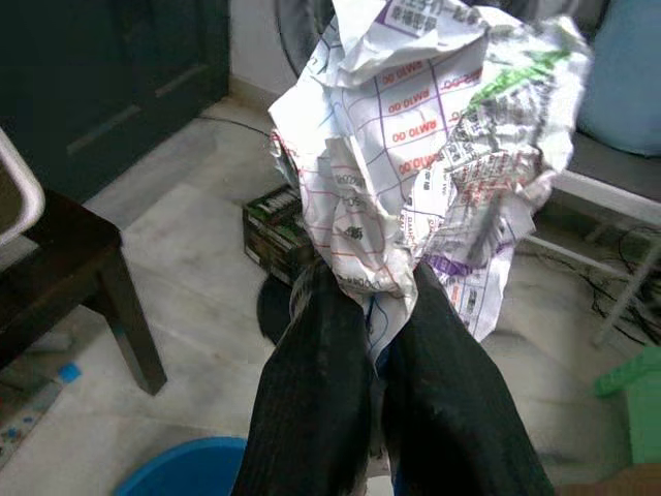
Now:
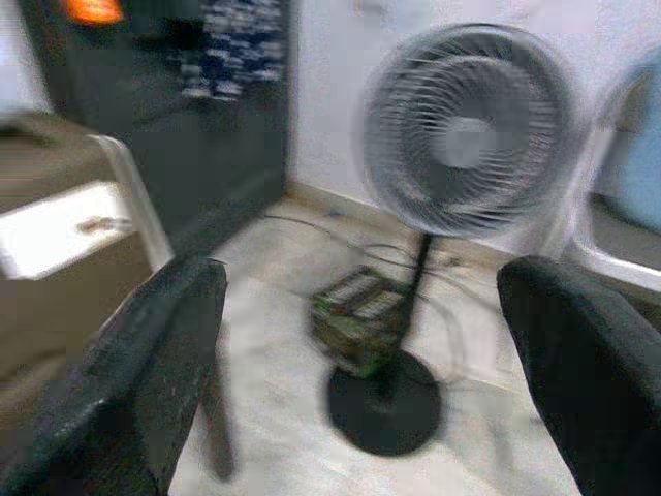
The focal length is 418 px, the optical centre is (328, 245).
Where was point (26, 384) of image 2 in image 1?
out of view
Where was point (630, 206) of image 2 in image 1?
[583, 115]
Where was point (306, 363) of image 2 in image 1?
[238, 274]
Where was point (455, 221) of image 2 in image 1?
hidden
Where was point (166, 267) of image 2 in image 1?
on the gripper
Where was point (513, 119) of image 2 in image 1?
out of view
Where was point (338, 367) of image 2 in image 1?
[270, 279]
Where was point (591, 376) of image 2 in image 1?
on the gripper
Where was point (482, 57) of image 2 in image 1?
out of view
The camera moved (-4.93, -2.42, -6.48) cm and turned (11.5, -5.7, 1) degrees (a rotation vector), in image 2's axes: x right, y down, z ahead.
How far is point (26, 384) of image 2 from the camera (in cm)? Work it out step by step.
In image 1: out of view, so can't triangulate
Estimated depth ≈ 33.7 cm
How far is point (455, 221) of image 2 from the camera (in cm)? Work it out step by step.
In image 1: hidden, so can't triangulate
Estimated depth ≈ 53.9 cm
